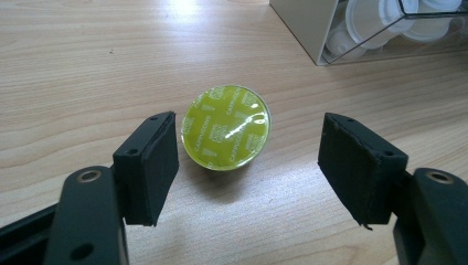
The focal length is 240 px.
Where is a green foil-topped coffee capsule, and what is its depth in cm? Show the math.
Location: (227, 127)
Edges: (225, 86), (225, 170)
Apparent size = 170 − 86 = 84 px
Physical size ≈ 4.7 cm
Distance from the camera = focal length × physical size / apparent size = 240 × 4.7 / 84 = 13.4 cm
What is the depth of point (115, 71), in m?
0.20
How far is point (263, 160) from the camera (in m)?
0.17
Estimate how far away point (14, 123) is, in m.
0.16
